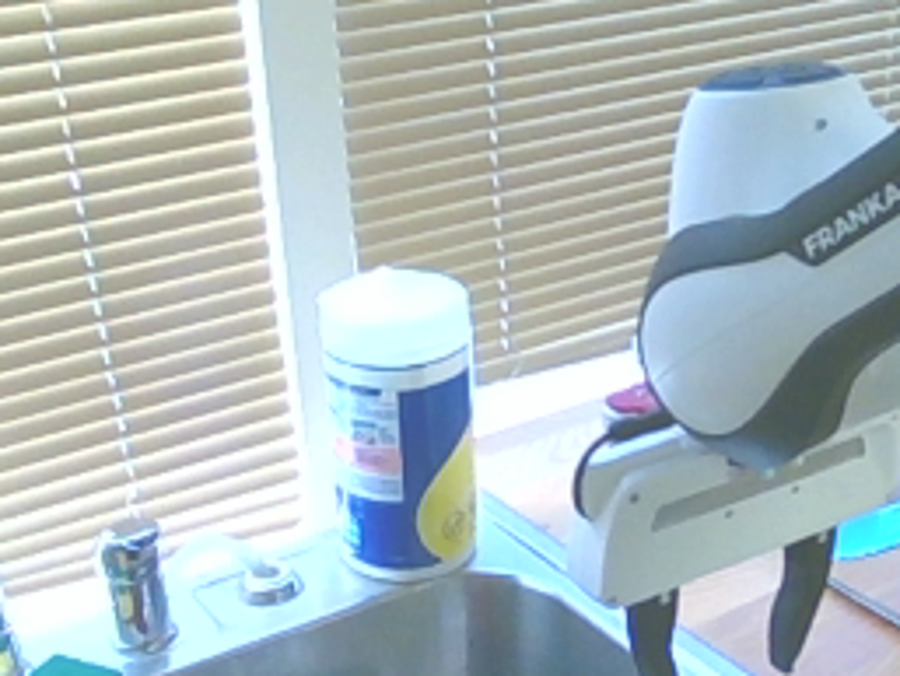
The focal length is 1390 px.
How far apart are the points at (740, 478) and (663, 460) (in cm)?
5.5
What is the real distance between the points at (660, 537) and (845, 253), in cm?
24.3
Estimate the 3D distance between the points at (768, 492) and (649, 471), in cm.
8.4
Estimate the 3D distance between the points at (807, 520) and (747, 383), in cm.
24.3
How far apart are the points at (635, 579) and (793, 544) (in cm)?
12.2
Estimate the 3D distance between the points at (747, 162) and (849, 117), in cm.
4.7
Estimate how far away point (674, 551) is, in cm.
69.5
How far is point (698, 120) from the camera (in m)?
0.628
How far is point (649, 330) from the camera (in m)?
0.553
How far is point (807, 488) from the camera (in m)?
0.727
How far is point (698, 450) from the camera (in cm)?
68.1
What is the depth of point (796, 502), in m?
0.727
